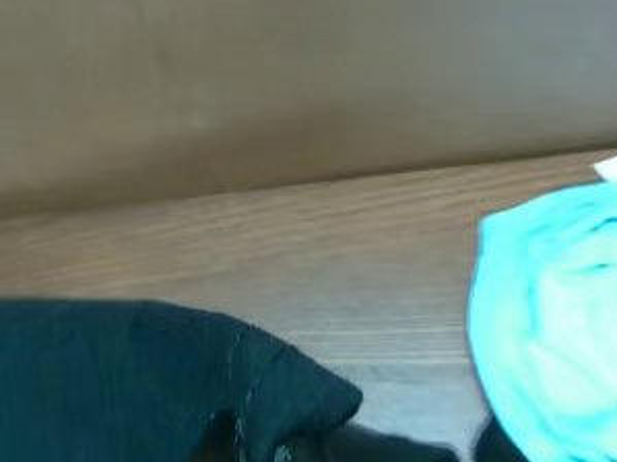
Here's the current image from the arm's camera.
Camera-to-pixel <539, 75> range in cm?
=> Pixel <539, 75> appears at a camera distance of 46.3 cm.
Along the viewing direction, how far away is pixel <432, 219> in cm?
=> Pixel <432, 219> is at a depth of 53.9 cm.
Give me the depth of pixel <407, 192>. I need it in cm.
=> Pixel <407, 192> lies at roughly 55.2 cm from the camera.
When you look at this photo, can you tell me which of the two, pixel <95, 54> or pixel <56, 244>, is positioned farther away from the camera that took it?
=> When pixel <95, 54> and pixel <56, 244> are compared by camera distance, the farther is pixel <56, 244>.
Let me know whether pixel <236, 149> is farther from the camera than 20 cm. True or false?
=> true
